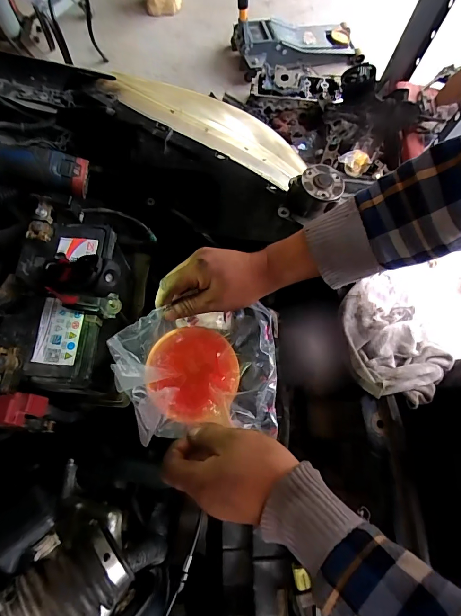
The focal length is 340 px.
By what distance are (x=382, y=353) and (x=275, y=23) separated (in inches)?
72.57

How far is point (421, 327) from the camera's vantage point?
142.4 centimetres

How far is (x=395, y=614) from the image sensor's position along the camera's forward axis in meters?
0.218

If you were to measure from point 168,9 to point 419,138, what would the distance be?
1.505 meters

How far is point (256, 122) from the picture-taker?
555 millimetres

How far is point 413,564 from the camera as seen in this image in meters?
0.243

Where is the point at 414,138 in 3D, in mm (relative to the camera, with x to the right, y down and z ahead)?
(722, -671, 1362)

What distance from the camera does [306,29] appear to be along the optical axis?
1.677 metres

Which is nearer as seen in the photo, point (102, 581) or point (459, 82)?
point (102, 581)

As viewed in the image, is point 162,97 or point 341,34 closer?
point 162,97

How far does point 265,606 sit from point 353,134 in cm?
149.3

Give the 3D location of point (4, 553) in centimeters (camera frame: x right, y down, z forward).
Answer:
(-21.1, 22.8, 31.5)

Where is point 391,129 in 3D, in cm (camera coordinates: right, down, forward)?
(64.8, -72.0, 139.0)

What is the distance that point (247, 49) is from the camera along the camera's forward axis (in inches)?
59.57

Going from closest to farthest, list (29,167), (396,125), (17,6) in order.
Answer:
1. (29,167)
2. (396,125)
3. (17,6)

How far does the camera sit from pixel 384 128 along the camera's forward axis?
1377mm

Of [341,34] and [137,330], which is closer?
[137,330]

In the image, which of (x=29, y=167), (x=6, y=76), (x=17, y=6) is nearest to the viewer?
(x=29, y=167)

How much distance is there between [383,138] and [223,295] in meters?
1.386

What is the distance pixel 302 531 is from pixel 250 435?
0.080m

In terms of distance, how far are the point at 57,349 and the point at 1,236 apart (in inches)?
8.60

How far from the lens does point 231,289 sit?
376 mm

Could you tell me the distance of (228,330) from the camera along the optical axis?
0.415 metres
